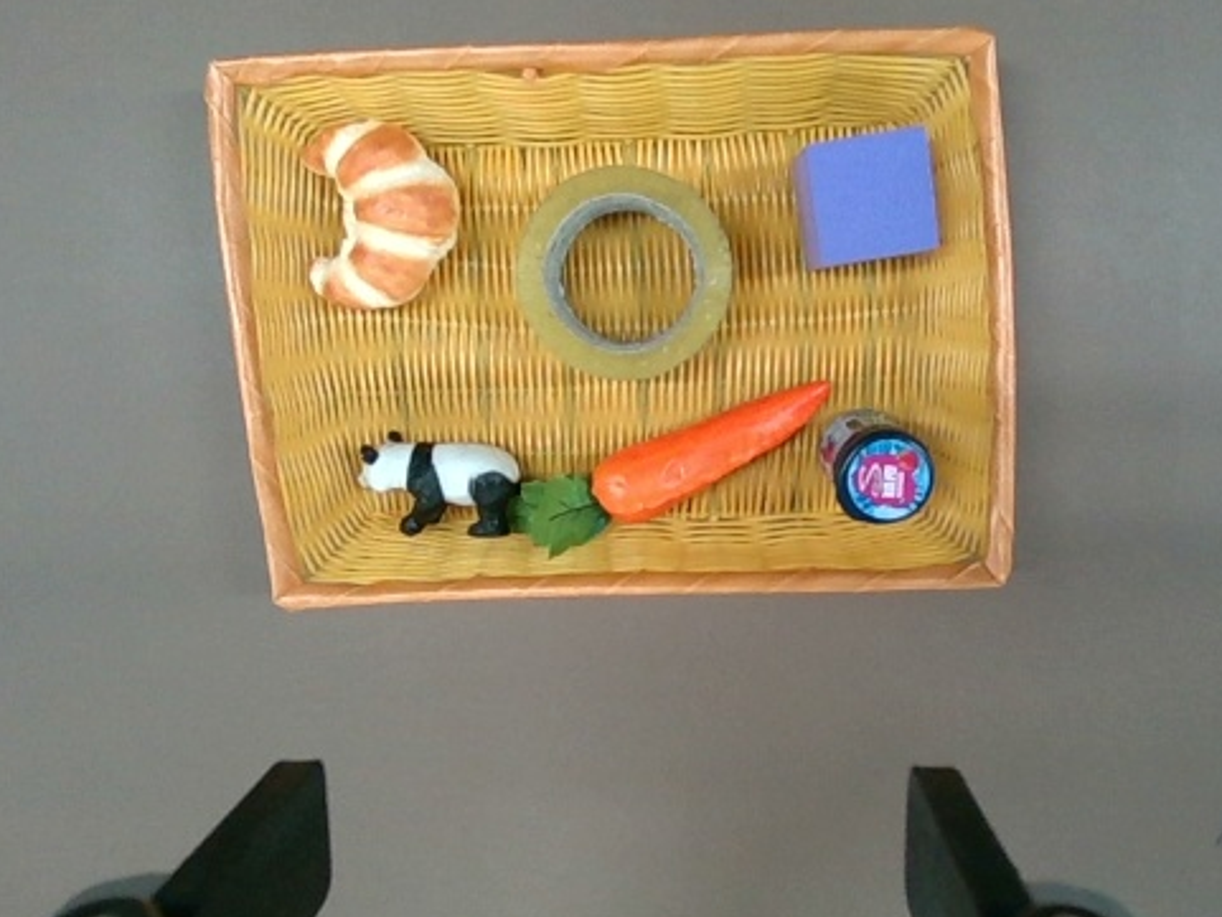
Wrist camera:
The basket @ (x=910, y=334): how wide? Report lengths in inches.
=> 11.0 in.
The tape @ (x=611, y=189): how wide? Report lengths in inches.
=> 4.4 in.
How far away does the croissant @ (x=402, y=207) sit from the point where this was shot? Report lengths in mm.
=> 507 mm.
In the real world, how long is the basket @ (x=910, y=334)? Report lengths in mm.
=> 396 mm.
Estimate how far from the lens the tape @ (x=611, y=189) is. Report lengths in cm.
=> 50.4 cm.
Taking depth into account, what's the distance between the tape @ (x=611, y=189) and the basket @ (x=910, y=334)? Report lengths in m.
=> 0.187 m.
